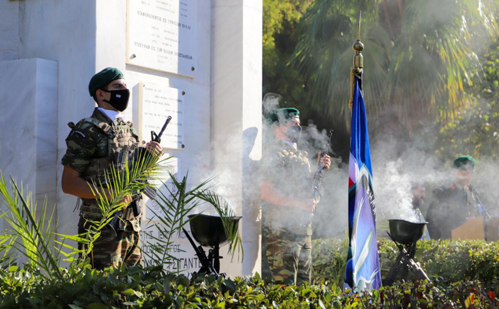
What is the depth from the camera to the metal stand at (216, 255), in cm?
585.9
